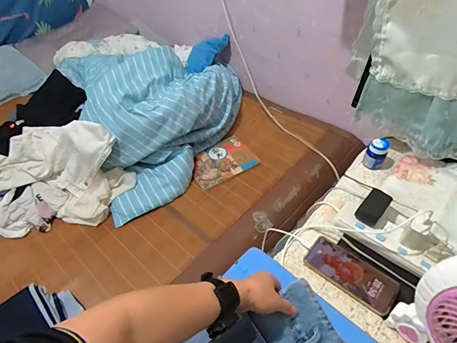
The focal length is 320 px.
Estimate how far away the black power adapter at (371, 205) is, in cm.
68.3
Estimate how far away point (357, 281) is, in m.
0.619
